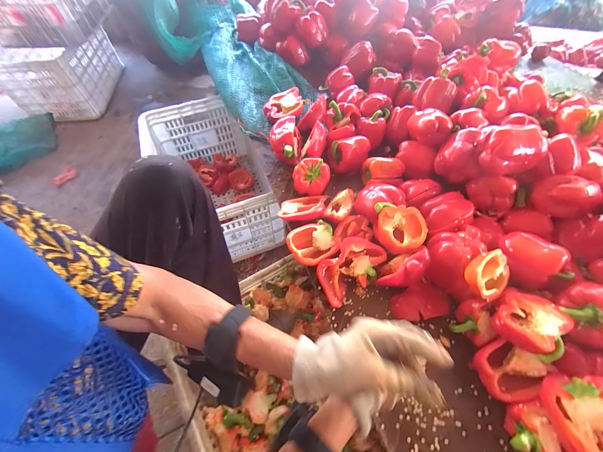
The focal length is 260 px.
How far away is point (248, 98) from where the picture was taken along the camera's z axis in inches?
29.68

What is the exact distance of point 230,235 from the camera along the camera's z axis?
2.558 feet

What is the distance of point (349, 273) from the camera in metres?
0.48

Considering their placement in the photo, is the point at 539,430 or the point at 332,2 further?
the point at 332,2

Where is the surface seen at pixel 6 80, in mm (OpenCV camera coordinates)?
(-1219, -603, 1090)

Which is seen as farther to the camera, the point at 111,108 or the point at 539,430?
the point at 111,108

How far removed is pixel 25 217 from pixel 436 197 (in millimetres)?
585

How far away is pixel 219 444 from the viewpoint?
1.598 feet

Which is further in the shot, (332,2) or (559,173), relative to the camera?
(332,2)

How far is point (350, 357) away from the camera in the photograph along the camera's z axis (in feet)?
0.82

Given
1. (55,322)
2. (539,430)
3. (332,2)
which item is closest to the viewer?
(55,322)

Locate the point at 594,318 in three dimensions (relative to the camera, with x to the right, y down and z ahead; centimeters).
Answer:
(41.7, 13.2, 37.6)

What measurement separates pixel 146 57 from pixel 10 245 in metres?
1.78

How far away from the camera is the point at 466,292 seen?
0.43 m

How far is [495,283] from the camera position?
0.43 meters

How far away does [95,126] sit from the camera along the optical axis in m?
1.30

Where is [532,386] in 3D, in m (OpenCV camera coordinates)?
(0.340, 0.236, 0.388)

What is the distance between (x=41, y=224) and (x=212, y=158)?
3.262ft

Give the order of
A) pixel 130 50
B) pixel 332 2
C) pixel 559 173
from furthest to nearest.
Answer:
pixel 130 50 > pixel 332 2 > pixel 559 173

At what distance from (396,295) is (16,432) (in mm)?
475

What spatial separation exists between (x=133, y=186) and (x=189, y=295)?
0.553 feet

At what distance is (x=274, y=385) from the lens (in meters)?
0.54

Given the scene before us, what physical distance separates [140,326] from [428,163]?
602 millimetres
